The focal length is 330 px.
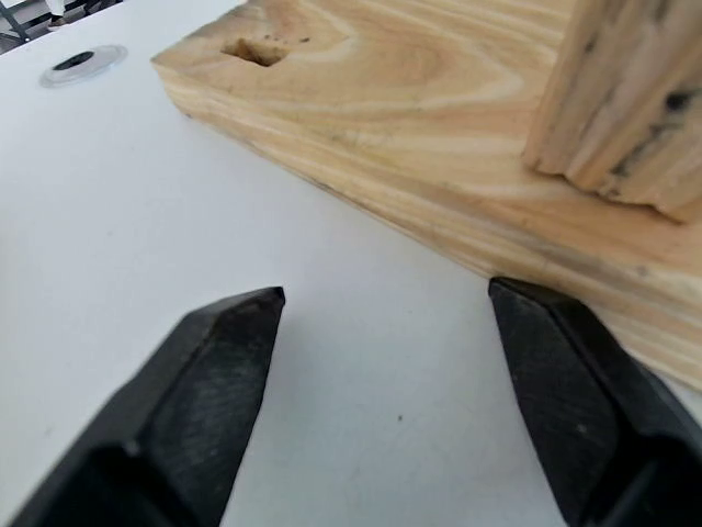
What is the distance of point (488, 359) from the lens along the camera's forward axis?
0.315 ft

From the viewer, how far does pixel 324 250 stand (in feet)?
0.390

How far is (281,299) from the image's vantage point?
99 mm

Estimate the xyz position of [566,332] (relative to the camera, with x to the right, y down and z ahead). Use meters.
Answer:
(0.037, 0.010, 0.062)

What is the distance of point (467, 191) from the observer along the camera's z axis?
0.086 m

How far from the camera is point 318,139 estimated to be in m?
0.111

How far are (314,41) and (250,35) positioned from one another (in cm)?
4.2

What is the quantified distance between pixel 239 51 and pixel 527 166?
0.156 metres

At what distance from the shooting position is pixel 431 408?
9.0 cm

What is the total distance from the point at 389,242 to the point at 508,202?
48 millimetres

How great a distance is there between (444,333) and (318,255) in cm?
5.1

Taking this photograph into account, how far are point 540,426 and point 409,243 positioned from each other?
7.0 centimetres

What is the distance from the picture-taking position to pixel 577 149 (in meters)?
0.070

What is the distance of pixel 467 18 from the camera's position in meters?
0.129

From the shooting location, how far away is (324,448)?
8.5cm

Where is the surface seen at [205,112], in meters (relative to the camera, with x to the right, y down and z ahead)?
(-0.079, -0.082, 0.162)

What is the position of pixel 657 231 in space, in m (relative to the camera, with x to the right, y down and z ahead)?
(0.067, -0.011, 0.076)

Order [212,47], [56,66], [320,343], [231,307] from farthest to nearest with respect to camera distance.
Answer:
[56,66] > [212,47] > [320,343] > [231,307]

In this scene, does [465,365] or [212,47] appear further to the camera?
[212,47]

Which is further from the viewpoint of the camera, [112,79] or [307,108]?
[112,79]

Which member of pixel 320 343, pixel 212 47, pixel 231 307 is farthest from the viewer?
pixel 212 47

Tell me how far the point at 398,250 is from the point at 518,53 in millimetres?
78

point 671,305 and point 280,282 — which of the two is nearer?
point 671,305
